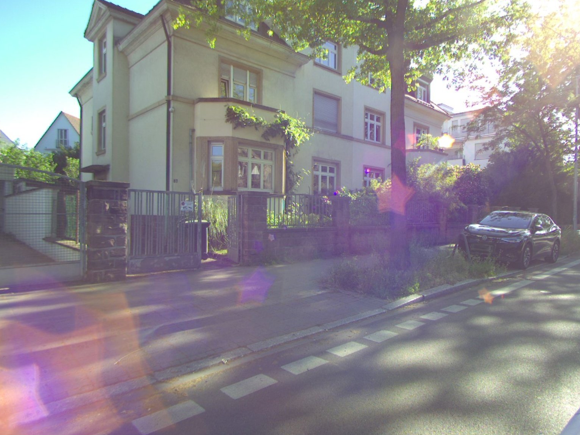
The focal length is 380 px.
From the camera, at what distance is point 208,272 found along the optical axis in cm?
802

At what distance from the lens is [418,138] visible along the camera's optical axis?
2340cm

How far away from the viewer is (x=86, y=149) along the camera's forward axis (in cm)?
2151

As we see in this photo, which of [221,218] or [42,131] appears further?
[42,131]

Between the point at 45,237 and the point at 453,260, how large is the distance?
10.9m

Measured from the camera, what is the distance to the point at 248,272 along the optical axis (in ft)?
26.6

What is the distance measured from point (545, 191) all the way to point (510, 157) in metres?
3.81

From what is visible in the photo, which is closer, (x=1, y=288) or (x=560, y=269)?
(x=1, y=288)

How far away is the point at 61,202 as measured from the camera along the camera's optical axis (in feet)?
32.6

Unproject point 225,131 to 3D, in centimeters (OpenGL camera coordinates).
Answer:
(-229, 293, -1332)

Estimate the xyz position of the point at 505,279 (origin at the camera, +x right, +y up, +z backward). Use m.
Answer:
(5.10, -1.40, -8.80)

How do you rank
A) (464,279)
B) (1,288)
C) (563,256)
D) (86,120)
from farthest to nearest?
(86,120), (563,256), (464,279), (1,288)

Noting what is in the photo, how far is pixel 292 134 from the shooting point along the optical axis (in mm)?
14716

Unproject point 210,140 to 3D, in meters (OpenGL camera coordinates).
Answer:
(-2.85, 2.66, -13.50)

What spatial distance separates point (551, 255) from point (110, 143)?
677 inches

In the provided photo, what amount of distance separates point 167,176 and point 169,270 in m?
5.88

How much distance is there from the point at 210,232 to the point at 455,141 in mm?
36786

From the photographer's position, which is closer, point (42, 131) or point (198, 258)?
point (198, 258)

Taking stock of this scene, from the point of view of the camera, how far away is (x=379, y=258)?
864 cm

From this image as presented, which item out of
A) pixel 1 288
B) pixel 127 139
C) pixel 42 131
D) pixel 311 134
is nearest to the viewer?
pixel 1 288

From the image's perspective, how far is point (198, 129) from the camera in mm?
13471

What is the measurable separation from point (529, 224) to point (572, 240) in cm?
600

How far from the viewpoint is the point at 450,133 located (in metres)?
41.5
